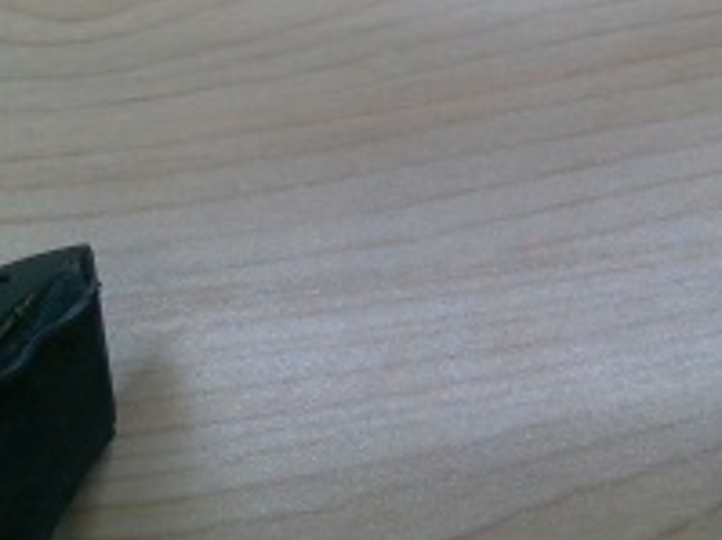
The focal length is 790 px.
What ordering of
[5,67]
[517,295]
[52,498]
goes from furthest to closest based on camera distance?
[5,67], [517,295], [52,498]

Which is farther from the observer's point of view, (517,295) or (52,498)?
(517,295)

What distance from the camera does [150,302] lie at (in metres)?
0.108

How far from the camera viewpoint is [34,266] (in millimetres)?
81

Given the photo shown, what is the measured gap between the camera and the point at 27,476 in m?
0.073

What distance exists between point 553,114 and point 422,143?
0.79 inches

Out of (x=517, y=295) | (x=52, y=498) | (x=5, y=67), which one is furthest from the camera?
(x=5, y=67)

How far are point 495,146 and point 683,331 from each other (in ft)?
0.121

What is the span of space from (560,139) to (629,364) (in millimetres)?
35

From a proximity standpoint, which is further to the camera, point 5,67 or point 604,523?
point 5,67

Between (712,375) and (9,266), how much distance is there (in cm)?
8.3

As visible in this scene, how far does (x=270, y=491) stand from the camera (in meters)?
0.097

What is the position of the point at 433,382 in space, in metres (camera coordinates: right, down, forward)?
(0.009, 0.014, 0.101)

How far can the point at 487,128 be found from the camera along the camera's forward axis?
0.115 meters

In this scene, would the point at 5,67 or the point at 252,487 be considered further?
the point at 5,67

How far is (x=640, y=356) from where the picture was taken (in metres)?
0.100

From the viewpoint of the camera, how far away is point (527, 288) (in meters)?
0.105

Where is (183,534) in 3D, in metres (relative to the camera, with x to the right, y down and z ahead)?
(-0.021, 0.032, 0.096)

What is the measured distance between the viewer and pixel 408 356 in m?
0.102

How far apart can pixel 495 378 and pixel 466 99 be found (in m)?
0.043

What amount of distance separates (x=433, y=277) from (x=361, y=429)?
0.023 metres

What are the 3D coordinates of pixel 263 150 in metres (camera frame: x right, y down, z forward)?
(-0.014, -0.017, 0.116)

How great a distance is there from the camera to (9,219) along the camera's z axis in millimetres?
115
